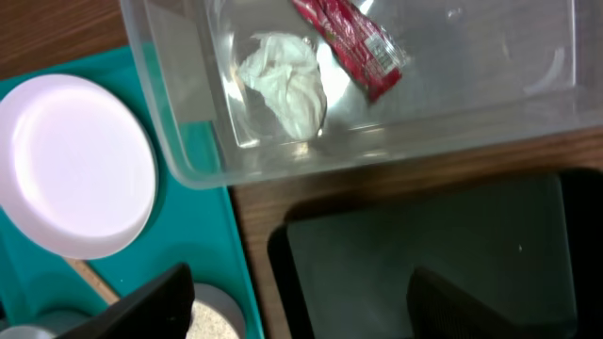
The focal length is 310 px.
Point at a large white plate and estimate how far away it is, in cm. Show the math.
Location: (78, 169)
Endpoints: (78, 77), (78, 258)
Size in pixels = 258 - 77 = 181 px
Actual size ~ 18.6 cm
Distance from the camera = focal length * actual size / size in pixels = 310 * 18.6 / 181 = 31.9 cm
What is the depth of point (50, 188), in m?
0.32
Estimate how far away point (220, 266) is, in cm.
32.2
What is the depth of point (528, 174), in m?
0.27
